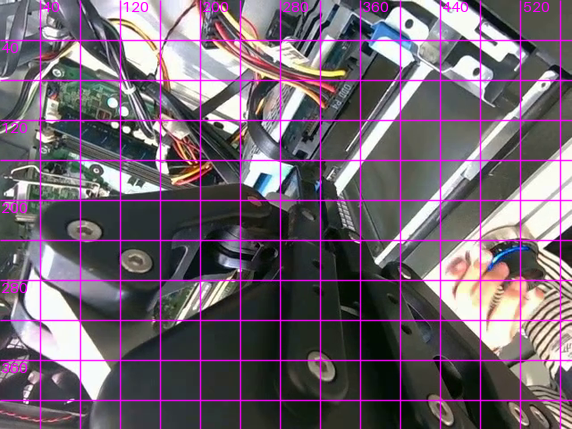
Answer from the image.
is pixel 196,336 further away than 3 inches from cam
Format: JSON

{"value": false}

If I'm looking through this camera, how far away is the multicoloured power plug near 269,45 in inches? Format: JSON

{"value_in": 5.7}

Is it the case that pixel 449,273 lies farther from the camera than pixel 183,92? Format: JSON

{"value": true}

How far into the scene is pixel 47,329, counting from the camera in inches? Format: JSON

{"value_in": 3.0}

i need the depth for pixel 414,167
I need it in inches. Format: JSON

{"value_in": 8.9}

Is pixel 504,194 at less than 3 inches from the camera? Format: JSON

{"value": false}

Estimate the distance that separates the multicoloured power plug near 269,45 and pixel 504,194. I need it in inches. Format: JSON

{"value_in": 4.8}

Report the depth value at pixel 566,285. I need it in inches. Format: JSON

{"value_in": 26.7}

